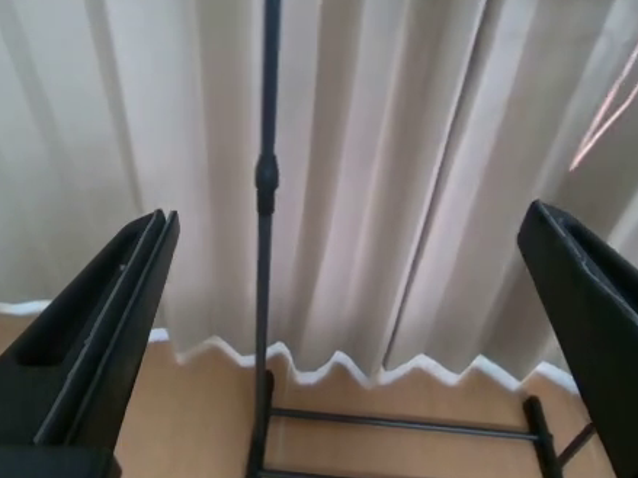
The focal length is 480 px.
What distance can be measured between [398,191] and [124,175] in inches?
22.87

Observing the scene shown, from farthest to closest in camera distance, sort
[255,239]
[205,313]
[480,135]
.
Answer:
[205,313]
[255,239]
[480,135]

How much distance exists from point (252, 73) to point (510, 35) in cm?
42.2

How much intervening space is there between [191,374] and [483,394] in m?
0.848

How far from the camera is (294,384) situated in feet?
4.432

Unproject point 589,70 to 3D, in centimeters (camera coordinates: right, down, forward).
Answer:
(44.2, -27.6, 77.7)

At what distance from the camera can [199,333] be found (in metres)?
1.361

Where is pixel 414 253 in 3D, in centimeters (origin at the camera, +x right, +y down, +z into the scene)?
(20.7, 3.1, 102.7)

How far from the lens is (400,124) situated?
895mm

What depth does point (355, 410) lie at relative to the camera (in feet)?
4.275

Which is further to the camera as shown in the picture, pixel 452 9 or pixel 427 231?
pixel 427 231

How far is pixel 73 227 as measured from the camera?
114.6cm

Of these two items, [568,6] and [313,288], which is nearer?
[568,6]

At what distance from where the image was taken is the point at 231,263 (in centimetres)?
114.4

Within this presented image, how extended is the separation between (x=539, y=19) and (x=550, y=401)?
1.073m

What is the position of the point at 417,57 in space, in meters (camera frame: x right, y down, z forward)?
(0.166, -0.306, 0.801)

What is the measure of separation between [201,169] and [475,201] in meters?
0.583

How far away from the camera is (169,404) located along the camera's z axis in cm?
127.4

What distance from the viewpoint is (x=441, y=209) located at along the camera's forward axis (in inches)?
37.78

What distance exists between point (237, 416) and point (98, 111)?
83.1 centimetres

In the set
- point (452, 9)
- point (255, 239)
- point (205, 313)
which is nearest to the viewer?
point (452, 9)

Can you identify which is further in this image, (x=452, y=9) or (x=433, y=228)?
(x=433, y=228)

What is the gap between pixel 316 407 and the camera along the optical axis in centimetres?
130.1
